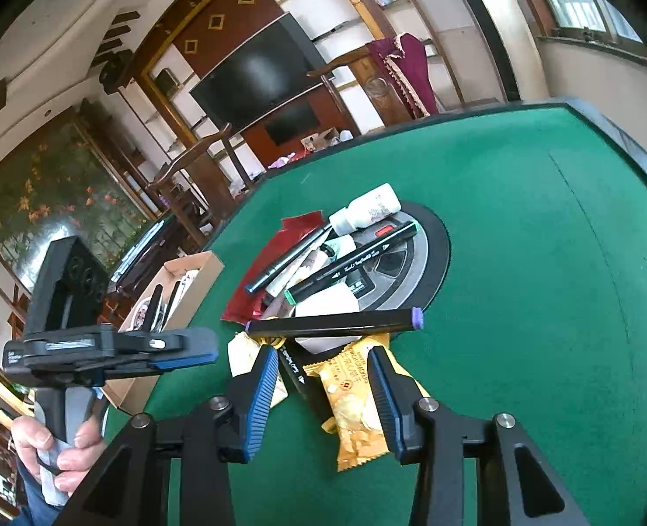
| camera range to the spot at (478, 351) (inches) | 5.9 |
| farther one between the spot at (480, 120) and the spot at (366, 402) | spot at (480, 120) |
| the spot at (197, 113) z-depth (inches) | 88.4 |
